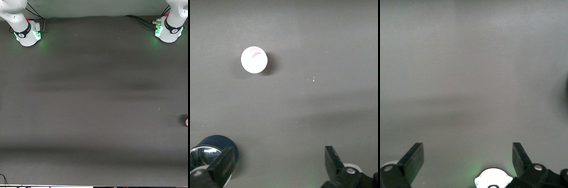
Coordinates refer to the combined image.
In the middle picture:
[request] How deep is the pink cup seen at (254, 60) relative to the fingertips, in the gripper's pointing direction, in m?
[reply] 0.320 m
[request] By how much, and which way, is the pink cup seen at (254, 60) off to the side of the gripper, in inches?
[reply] left: 3.9 in
